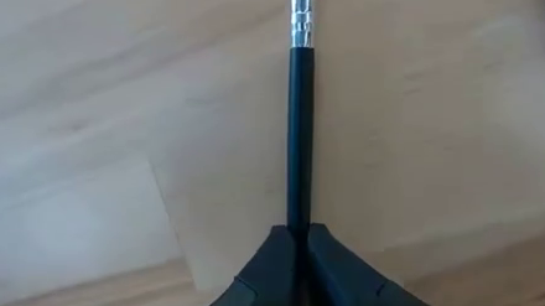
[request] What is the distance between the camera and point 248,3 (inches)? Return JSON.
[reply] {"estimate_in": 3.5}
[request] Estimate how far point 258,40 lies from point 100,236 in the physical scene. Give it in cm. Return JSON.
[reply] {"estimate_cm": 6.4}
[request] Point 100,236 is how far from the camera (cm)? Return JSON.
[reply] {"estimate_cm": 10.3}
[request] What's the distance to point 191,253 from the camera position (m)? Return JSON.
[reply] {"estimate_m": 0.100}
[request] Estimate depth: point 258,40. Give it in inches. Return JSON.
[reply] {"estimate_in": 3.5}
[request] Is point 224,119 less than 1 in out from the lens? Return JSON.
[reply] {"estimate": false}
